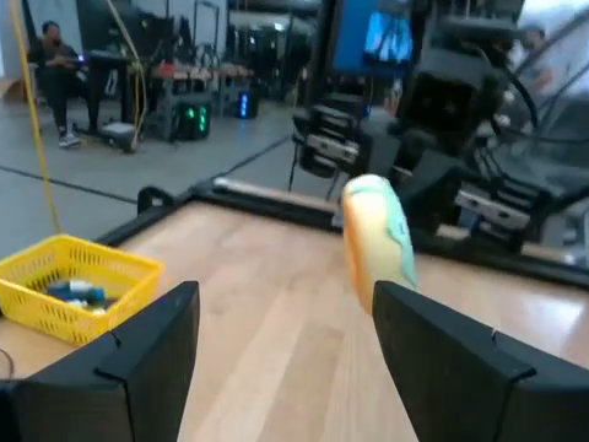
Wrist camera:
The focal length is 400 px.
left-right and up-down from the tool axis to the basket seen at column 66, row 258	left 23.6 cm / down 14.9 cm
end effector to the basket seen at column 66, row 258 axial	34.8 cm
